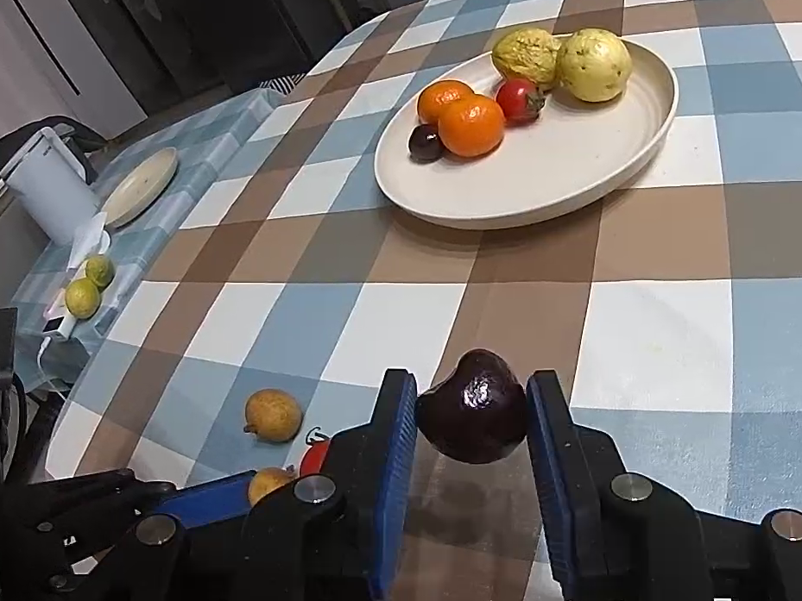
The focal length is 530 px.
(1) For the dark plum, the stationary target, which direction must the cream plate at (626, 174) be moved horizontally in the image?
Solution: left
(2) Is the dark plum too wide to fit between gripper fingers that open to 50 millimetres? Reply YES or NO.
Solution: NO
(3) camera-relative depth of the dark plum versus the cream plate at (626, 174): farther or closer?
Solution: closer
